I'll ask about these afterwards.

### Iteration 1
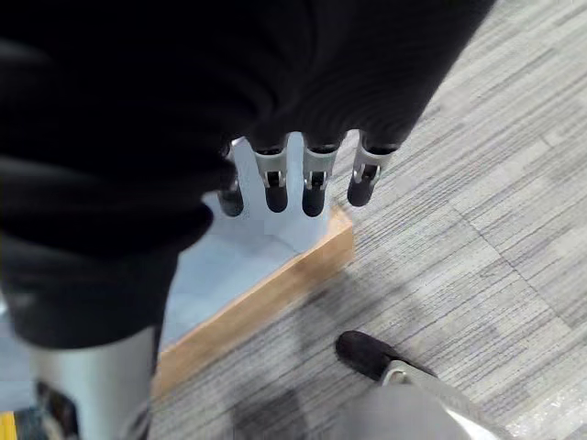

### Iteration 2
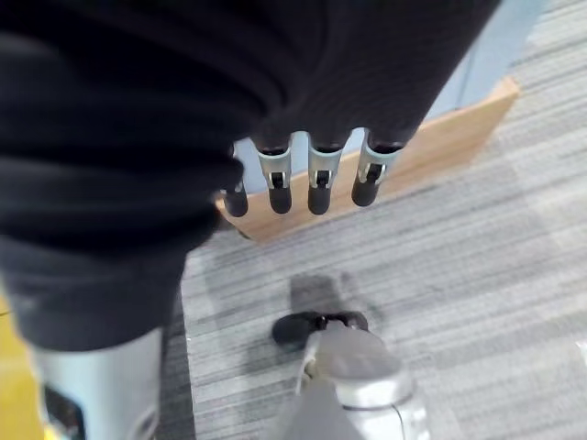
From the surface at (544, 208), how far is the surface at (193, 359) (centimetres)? It's about 74.5 cm.
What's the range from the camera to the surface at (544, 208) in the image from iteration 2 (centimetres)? It's roughly 56.1 cm from the lens.
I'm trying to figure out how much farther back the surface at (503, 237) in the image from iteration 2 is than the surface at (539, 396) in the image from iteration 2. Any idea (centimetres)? Just about 8.2 cm.
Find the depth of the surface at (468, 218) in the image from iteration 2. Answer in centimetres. Close to 58.3 cm.
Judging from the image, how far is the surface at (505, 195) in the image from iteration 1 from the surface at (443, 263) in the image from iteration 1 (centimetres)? Straight line: 19.7 cm.
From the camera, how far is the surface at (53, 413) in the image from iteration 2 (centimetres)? 10.3 cm from the camera.
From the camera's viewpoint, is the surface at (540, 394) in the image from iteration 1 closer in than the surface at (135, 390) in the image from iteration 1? Nope
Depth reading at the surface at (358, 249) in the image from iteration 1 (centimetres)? 64.4 cm.
